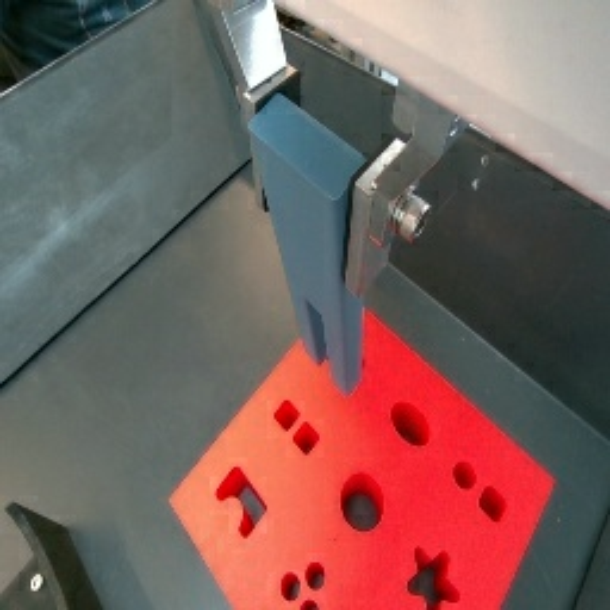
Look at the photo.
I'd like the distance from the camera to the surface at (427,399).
33.6 centimetres.
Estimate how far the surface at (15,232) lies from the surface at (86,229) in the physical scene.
7.5 centimetres.
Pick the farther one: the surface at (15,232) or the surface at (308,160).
The surface at (15,232).
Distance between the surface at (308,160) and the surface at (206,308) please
36.9 centimetres.
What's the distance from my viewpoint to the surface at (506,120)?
6.5 centimetres.
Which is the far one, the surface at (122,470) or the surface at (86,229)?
The surface at (86,229).
